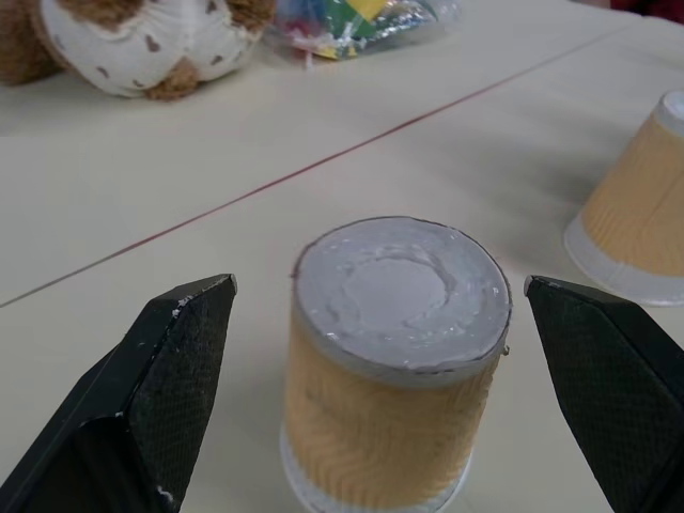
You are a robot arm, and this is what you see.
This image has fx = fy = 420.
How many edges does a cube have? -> A cube has 12 edges.
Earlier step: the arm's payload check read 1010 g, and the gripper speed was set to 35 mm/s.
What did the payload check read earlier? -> The payload check read 1010 g.
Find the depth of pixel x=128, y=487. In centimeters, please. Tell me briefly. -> 5.9 cm, roughly.
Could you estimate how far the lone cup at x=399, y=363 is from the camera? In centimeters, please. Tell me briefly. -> Somewhere near 8.7 cm.
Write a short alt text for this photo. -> Robot gripper reaching around an upturned cup
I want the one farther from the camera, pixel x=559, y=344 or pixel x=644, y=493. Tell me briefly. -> Pixel x=559, y=344, I'd say.
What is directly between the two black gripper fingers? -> An upside-down paper cup
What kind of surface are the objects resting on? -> A pale, off-white tabletop
